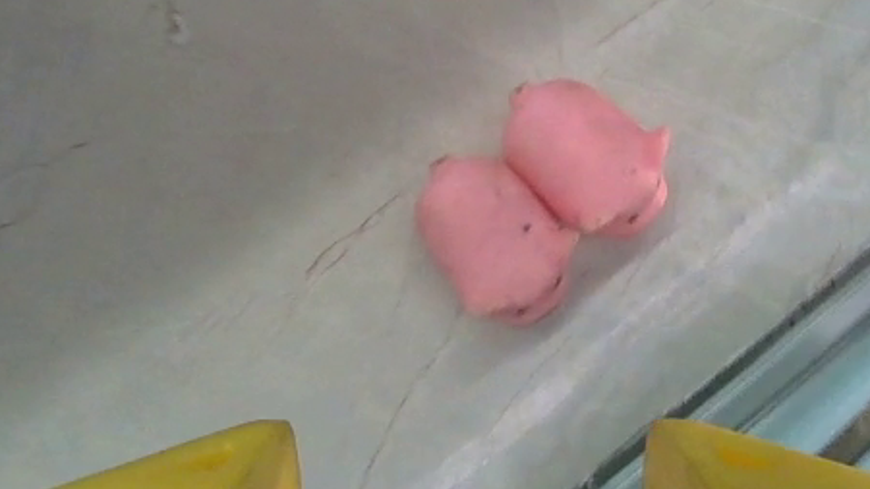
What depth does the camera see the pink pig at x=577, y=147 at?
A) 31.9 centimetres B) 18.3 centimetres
B
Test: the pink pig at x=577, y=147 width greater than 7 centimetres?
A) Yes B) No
B
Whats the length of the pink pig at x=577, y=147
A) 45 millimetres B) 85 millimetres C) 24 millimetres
A
